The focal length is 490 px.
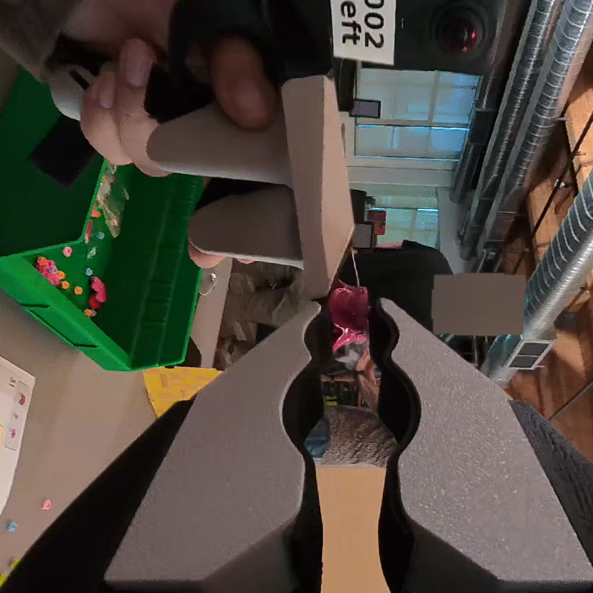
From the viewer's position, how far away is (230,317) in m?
3.92

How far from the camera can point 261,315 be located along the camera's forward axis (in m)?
4.06

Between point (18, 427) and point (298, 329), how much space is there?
0.40 m

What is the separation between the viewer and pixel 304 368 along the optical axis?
0.340ft

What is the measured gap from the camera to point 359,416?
338.3 centimetres

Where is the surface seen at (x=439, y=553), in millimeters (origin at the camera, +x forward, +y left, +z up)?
(62, -20, -36)

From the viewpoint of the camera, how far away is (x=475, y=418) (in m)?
0.09

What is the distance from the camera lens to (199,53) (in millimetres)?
164

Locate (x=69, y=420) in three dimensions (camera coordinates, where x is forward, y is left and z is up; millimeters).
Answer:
(507, 221, -128)

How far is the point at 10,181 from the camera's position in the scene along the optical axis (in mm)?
384

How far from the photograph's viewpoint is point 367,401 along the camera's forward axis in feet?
12.28

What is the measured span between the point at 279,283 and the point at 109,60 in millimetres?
3652

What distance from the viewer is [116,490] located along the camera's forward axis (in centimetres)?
7.8

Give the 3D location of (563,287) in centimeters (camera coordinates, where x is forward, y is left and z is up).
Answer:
(381.9, -218.9, 5.6)
